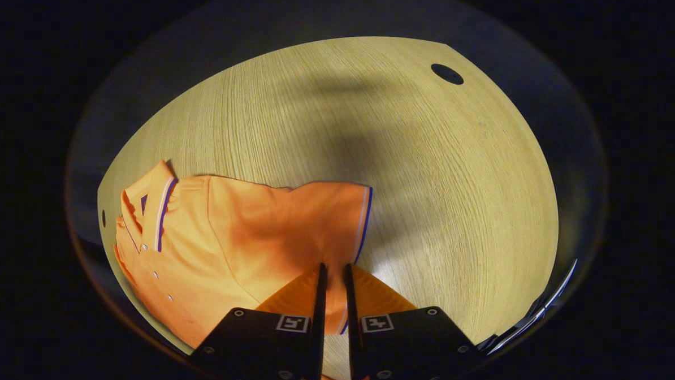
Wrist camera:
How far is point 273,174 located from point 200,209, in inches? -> The segment joining point 273,174 and point 200,209 has a length of 3.4 in.
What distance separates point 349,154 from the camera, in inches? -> From the viewpoint of this photo, point 349,154 is 5.9 in away.
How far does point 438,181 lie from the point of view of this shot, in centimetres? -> From where the picture was taken, point 438,181 is about 14.5 cm away.
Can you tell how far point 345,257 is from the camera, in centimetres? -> Point 345,257 is at a depth of 13.9 cm.
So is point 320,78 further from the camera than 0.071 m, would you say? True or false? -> true
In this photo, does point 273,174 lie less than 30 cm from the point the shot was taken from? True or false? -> true
